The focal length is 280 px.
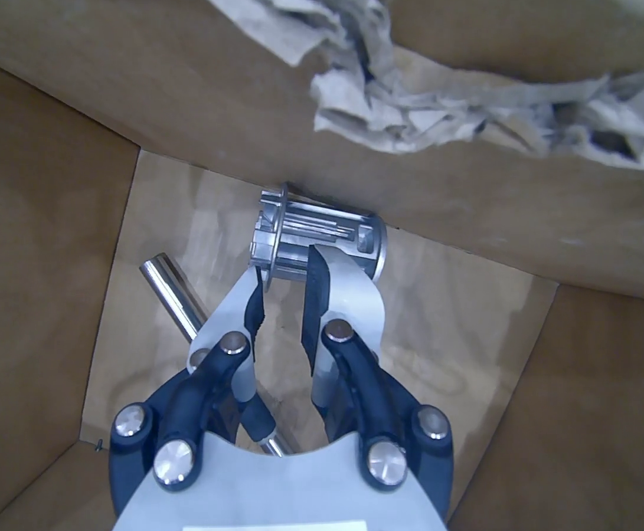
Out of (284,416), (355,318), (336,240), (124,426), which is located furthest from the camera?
(284,416)

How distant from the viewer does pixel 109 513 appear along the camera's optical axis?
154 mm

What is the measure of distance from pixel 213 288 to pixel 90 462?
0.15m

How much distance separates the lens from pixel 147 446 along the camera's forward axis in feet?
0.21

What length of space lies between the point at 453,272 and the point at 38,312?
0.804ft

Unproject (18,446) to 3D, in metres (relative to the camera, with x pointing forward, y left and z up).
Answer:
(0.135, 0.167, -0.102)

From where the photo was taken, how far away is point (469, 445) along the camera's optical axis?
215 millimetres

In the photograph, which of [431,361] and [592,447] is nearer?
[592,447]

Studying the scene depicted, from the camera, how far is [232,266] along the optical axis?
18.4 cm

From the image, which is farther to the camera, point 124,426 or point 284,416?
point 284,416

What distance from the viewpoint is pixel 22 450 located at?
138 millimetres

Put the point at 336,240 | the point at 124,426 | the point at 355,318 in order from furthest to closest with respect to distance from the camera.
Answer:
the point at 336,240, the point at 355,318, the point at 124,426

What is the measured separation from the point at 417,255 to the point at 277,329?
10.4cm

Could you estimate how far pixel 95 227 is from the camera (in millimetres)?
157

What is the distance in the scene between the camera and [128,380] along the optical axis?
0.19 meters

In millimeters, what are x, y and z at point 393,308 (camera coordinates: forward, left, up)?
(198, -47, -31)

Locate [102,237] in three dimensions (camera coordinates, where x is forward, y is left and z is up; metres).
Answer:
(0.164, 0.138, 0.016)

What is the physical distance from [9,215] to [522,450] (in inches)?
12.14

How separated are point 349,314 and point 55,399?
197mm

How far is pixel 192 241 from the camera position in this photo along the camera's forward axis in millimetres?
180

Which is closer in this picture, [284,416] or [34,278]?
[34,278]

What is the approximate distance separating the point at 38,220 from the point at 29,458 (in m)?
0.14

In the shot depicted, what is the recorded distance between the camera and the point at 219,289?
18.5 centimetres
